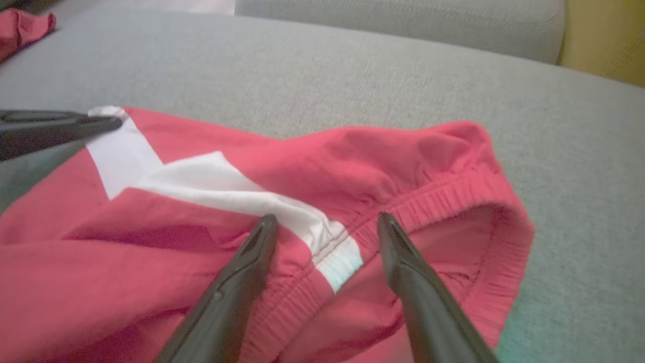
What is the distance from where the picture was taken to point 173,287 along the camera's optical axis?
93 millimetres

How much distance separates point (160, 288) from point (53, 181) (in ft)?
0.496

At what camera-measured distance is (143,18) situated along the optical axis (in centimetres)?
31.8

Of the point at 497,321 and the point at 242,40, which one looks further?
the point at 242,40

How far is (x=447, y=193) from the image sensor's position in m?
0.108

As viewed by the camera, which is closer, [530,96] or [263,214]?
[263,214]

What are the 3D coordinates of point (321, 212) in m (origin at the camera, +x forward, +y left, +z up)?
(0.108, 0.000, -0.005)

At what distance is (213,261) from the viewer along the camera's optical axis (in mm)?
102

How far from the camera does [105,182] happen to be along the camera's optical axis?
6.24 inches

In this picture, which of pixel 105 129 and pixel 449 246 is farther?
pixel 105 129

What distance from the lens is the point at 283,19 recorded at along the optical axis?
0.418 meters

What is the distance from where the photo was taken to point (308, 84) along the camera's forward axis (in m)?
0.204

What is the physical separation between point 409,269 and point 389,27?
0.415 meters

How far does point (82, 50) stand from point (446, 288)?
445mm

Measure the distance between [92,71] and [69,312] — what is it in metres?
0.296

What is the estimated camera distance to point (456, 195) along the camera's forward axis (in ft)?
0.349

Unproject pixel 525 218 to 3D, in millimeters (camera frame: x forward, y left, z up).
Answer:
(104, -87, -7)

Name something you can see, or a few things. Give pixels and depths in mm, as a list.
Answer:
- elastic waistband [428, 196]: 110 mm
